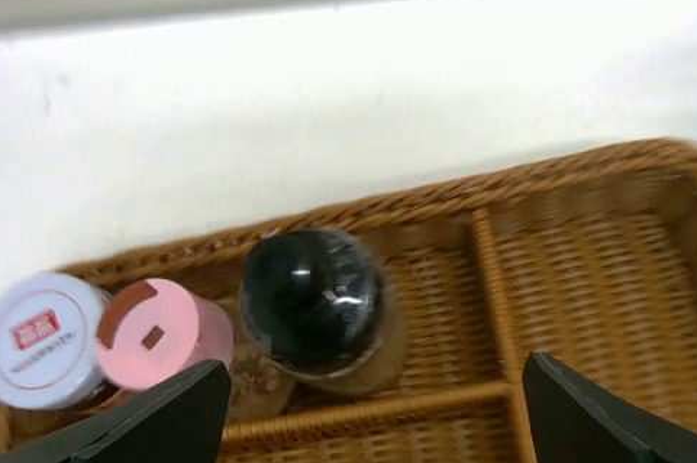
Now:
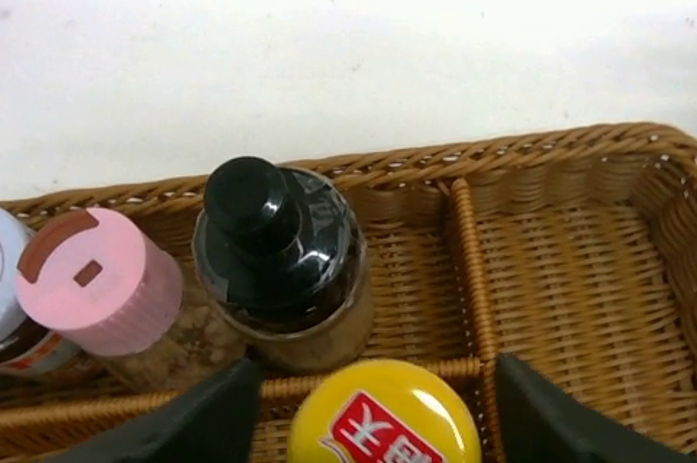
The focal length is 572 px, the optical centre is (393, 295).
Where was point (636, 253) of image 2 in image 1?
[661, 260]
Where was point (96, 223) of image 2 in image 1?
[155, 293]
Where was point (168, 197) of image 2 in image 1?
[218, 248]
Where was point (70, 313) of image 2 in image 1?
[140, 374]
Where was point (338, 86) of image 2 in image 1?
[365, 117]
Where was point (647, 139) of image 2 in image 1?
[661, 155]
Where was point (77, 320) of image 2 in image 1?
[146, 380]
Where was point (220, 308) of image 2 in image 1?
[268, 357]
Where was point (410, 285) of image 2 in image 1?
[443, 306]
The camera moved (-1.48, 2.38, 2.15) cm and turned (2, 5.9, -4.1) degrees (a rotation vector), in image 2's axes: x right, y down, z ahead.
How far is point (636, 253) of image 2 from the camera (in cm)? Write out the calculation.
Same point in image 1: (661, 260)
Lens distortion: small
With the camera's turn undone = (661, 260) rotated by (-2, -5.9, 4.1) degrees = (593, 297)
Shift in y = 297 − 253 = 44 px
Pixels from centre = 297 − 295 = 2 px
Depth = (focal length × move down − pixels from centre × move ahead) / shift = (572 × 2.38 − 2 × 2.15) / 44 = (1361.36 − 4.3) / 44 = 1357.06 / 44 = 30.8 cm
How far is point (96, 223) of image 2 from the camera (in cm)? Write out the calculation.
Same point in image 1: (155, 293)
Lens distortion: small
With the camera's turn undone = (155, 293) rotated by (-2, -5.9, 4.1) degrees = (83, 293)
Shift in y = 293 − 223 = 70 px
Pixels from centre = 293 − 295 = -2 px
Depth = (focal length × move down − pixels from centre × move ahead) / shift = (572 × 2.38 − (-2) × 2.15) / 70 = (1361.36 − (-4.3)) / 70 = 1365.66 / 70 = 19.5 cm
